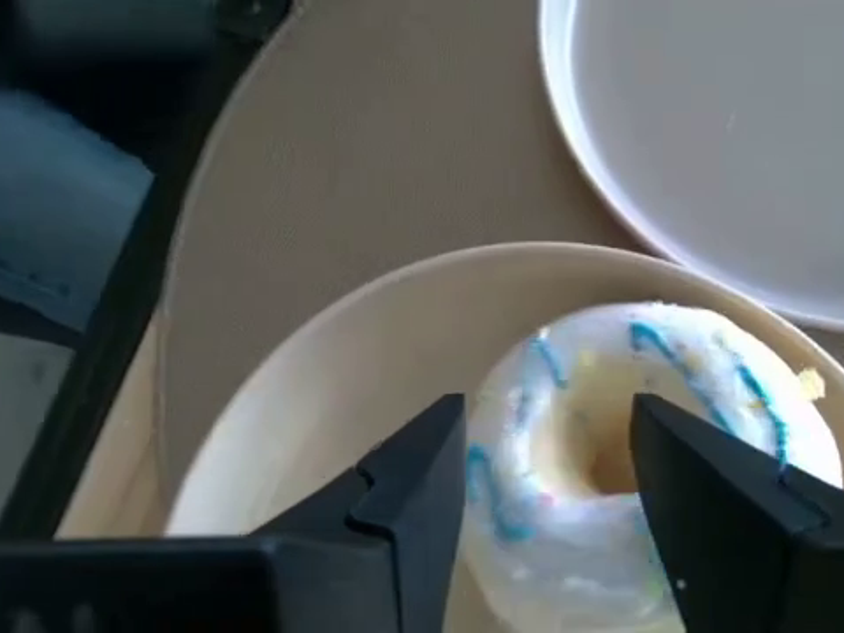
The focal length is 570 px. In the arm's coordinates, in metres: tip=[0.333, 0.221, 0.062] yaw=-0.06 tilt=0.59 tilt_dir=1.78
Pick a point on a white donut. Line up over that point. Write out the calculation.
White donut: pixel (551, 547)
Where the gripper would land: (562, 418)
Gap right in the image ≈ -0.002 m
Gap up in the image ≈ -0.025 m
Image right, in the arm's axes = (cos(yaw), sin(yaw)) = (cos(-0.06), sin(-0.06)) = (0.998, -0.060)
Image up, in the arm's axes = (-sin(yaw), cos(yaw)) = (0.060, 0.998)
Move = gap right × image right + gap up × image up = -0.002 × (0.998, -0.060) + (-0.025) × (0.060, 0.998) = (-0.003, -0.025) m
Target = tip + move = (0.333, 0.221) + (-0.003, -0.025) = (0.330, 0.196) m
Length of the move = √((-0.003)² + (-0.025)²) = 0.025 m
Lined up already (within 0.02 m)? 0.025 ≥ 0.02, so no
